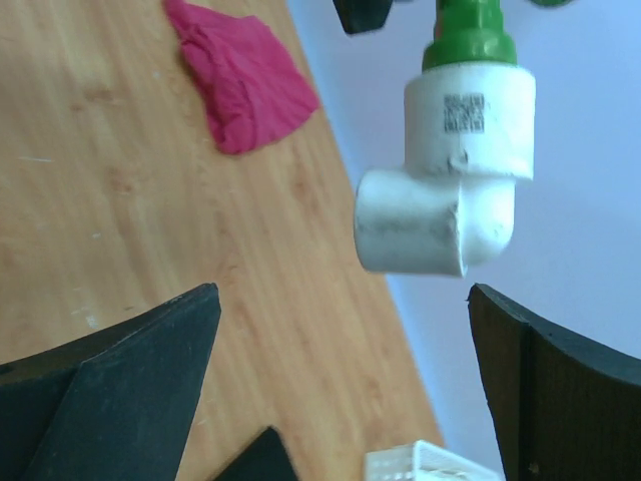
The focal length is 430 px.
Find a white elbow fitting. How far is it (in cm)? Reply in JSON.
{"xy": [433, 204], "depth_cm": 11.7}
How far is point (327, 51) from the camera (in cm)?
77.9
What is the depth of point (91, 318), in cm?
32.8
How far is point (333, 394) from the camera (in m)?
0.540
